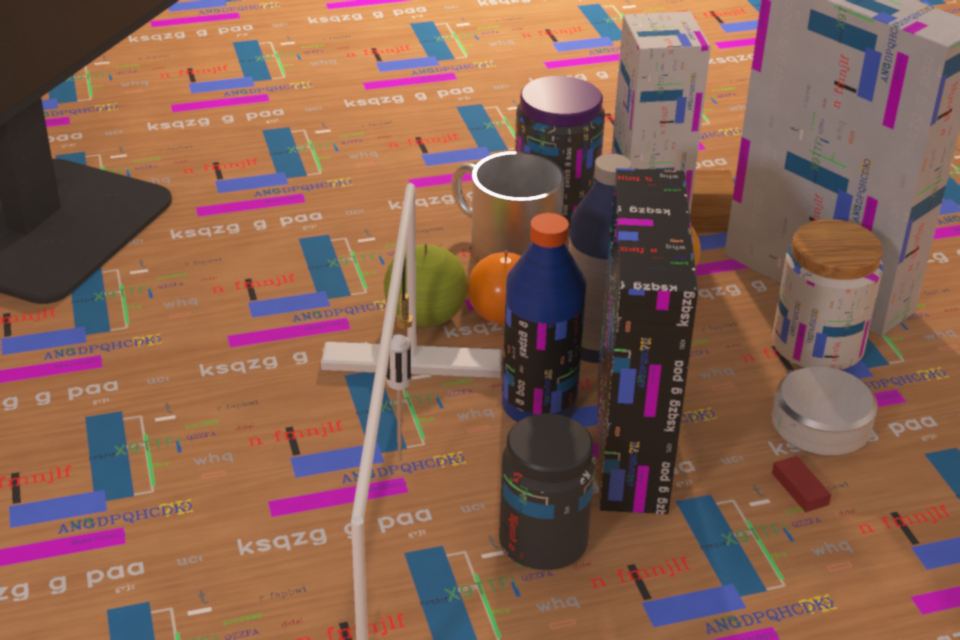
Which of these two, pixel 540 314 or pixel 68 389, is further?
pixel 68 389

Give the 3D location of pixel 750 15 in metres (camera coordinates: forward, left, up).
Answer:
(1.932, -0.352, 0.396)

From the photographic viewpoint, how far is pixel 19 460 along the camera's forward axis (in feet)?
4.017

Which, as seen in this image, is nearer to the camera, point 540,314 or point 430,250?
point 540,314

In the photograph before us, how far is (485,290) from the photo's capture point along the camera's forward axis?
4.432 ft

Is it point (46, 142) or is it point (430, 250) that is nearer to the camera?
point (430, 250)

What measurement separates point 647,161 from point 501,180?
14.6cm

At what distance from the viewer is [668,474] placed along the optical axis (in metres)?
1.162

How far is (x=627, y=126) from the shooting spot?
56.94 inches

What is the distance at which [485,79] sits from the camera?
1.776m

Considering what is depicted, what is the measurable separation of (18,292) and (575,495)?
610 millimetres

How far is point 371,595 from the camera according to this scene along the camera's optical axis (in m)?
1.114

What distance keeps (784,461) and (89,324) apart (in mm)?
641

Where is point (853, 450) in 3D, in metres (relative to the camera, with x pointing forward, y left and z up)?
(1.246, -0.313, -0.110)

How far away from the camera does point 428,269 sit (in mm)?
1338

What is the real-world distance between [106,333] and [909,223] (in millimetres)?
731

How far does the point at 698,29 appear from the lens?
1409 mm
